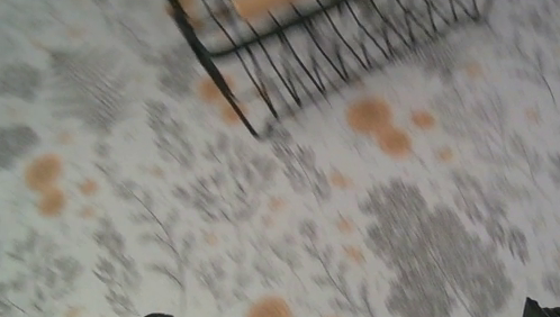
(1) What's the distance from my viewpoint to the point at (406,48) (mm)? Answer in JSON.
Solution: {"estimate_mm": 519}
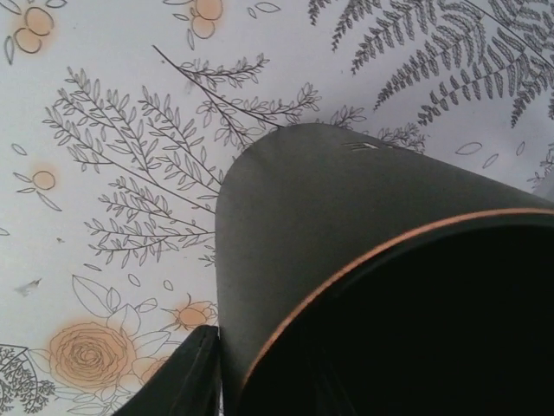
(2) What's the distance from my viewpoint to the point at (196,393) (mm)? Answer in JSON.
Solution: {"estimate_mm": 68}
